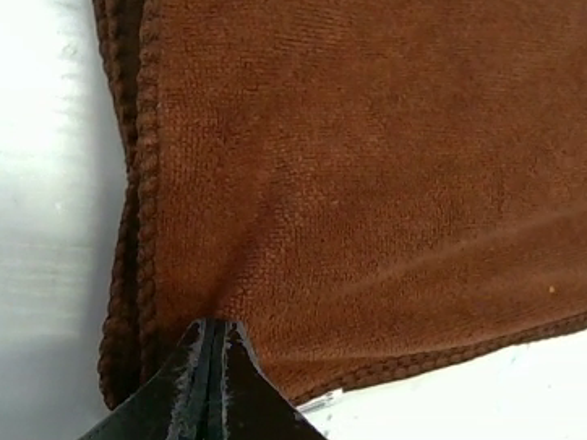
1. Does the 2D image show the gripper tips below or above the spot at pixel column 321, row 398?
Above
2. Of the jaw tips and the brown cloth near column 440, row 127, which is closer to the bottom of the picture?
The jaw tips
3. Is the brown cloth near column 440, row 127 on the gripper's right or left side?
Right
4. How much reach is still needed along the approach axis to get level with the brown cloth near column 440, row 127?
Roughly 6.2 centimetres
